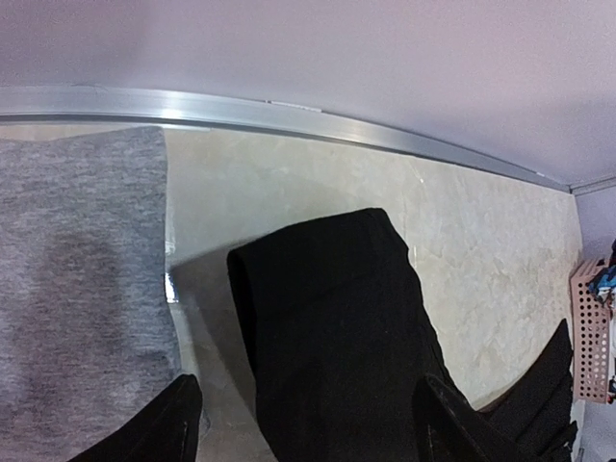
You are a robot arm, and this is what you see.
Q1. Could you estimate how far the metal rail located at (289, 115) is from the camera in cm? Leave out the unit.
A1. 21.5

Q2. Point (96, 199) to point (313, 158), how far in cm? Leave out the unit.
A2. 14.1

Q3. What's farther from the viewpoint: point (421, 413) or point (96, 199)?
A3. point (96, 199)

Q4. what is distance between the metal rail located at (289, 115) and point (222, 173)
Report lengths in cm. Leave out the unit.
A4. 6.6

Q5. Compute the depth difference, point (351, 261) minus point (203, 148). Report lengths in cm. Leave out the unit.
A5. 3.3

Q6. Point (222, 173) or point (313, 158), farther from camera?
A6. point (313, 158)

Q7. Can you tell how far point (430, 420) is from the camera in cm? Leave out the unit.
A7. 7.7

